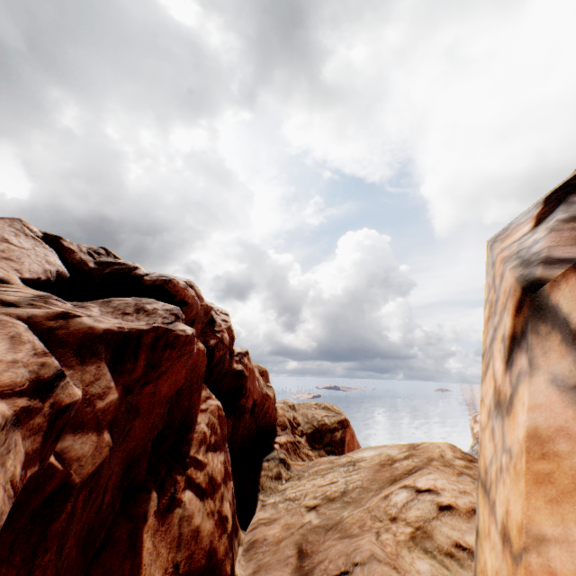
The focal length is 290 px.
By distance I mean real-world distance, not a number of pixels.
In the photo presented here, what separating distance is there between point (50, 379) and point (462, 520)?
10771 mm

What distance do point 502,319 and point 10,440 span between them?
21.8ft

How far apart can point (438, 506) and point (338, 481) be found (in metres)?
4.84

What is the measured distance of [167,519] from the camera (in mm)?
7637

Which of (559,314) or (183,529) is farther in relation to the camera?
(183,529)

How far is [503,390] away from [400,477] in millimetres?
8673

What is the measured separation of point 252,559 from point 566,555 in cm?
1114

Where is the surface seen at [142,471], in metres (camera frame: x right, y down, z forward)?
(-3.96, 4.99, 7.84)

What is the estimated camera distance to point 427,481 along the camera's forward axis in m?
9.98

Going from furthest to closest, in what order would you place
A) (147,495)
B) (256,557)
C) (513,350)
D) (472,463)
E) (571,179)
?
(472,463)
(256,557)
(147,495)
(571,179)
(513,350)

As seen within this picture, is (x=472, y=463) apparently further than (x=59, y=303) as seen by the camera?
Yes

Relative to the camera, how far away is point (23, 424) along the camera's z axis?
289 cm

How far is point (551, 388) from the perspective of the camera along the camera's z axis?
9.41ft

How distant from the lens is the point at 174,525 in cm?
765

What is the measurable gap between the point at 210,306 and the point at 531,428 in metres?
15.8

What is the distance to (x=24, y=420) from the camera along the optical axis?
9.53 feet

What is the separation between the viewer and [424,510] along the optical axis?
8.85 meters

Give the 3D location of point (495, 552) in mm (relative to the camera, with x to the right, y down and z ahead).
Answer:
(2604, 3316, 3615)

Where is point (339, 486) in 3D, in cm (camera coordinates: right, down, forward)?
(220, 842, 1222)

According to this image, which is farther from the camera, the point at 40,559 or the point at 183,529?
the point at 183,529

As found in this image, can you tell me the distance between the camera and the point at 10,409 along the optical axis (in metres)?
2.72

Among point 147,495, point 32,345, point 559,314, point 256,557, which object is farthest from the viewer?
point 256,557

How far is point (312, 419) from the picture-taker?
25.7 metres
